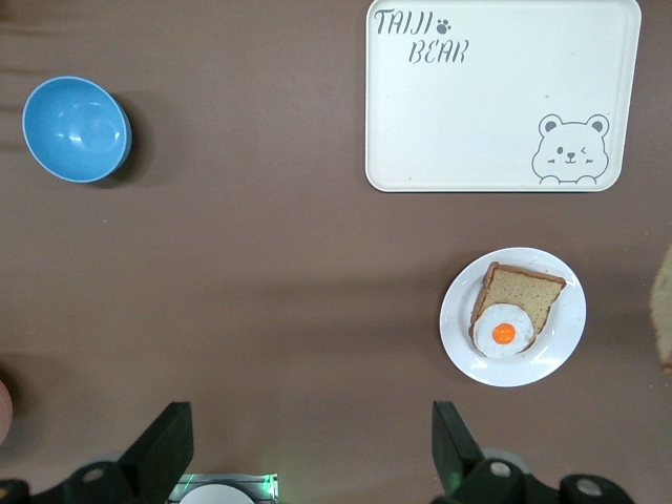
Input: Swinging the camera right or left would put the fried egg at pixel column 502, row 330 farther from the centre of view. Which is it?
Output: Left.
Input: A crop window starts centred on the image; to move it farther from the plate at pixel column 532, row 364, should it slide left or right?
Output: Left.
